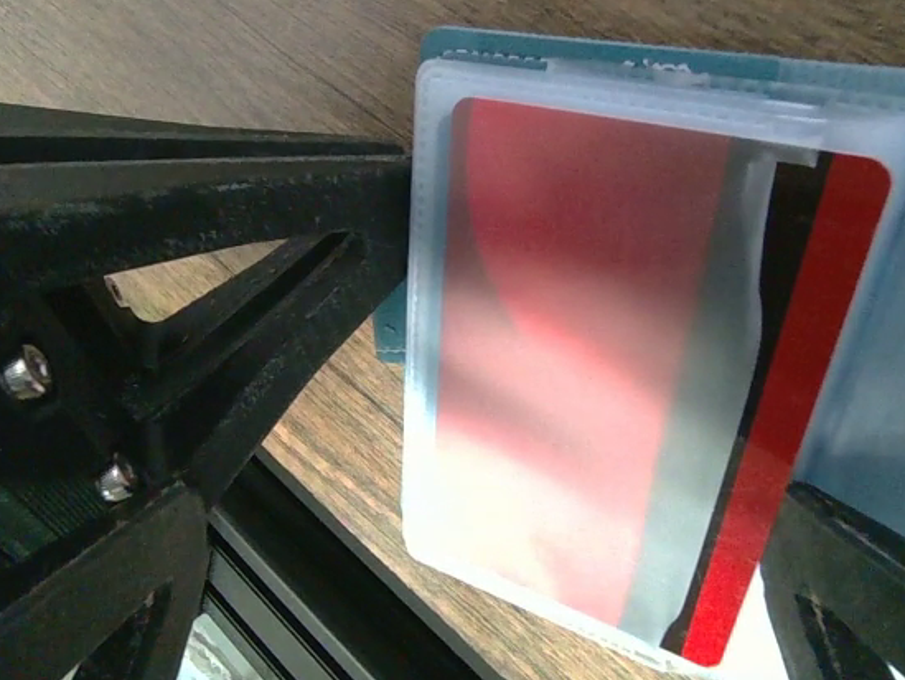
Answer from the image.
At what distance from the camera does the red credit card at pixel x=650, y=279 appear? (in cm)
8.6
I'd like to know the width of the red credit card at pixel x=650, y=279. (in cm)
5.4
